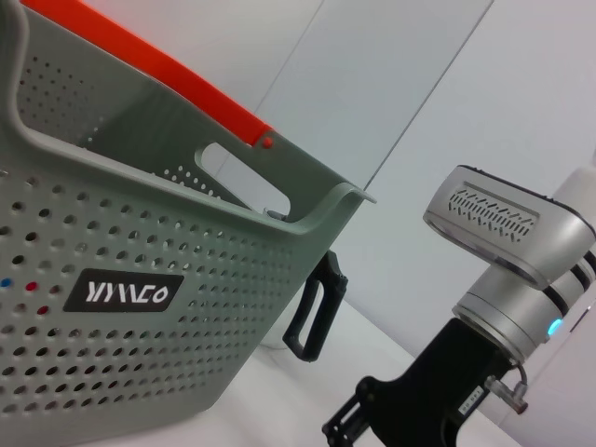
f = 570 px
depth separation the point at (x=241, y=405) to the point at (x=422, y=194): 49.2 centimetres
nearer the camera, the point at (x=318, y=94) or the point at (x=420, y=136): the point at (x=318, y=94)
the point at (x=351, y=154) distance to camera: 85.4 centimetres
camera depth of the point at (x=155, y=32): 49.0 centimetres
